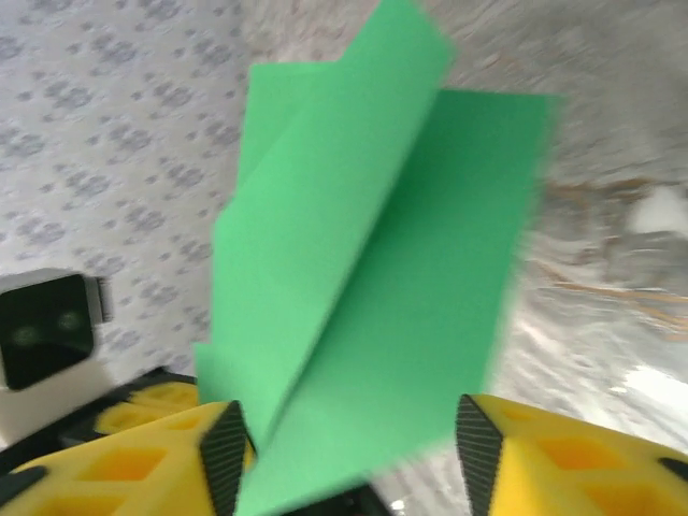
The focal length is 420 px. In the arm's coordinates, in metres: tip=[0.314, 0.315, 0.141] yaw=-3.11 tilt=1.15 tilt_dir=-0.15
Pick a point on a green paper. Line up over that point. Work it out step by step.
Green paper: pixel (292, 233)
Where the gripper would land: (682, 315)
Error right in the picture ~ -0.041 m
Error up in the picture ~ 0.033 m
Picture right, in the arm's axes = (cos(yaw), sin(yaw)) = (cos(-3.11), sin(-3.11)) = (-1.000, -0.032)
Picture up, in the arm's axes = (-sin(yaw), cos(yaw)) = (0.032, -1.000)
Move = error right * picture right + error up * picture up = -0.041 * (-1.000, -0.032) + 0.033 * (0.032, -1.000) = (0.042, -0.032) m
Goal = tip + move = (0.314, 0.315) + (0.042, -0.032) = (0.356, 0.283) m
Length of the move = sqrt(0.042**2 + (-0.032)**2) = 0.053 m
Lined up before the move (within 0.02 m)? 0.053 >= 0.02, so no
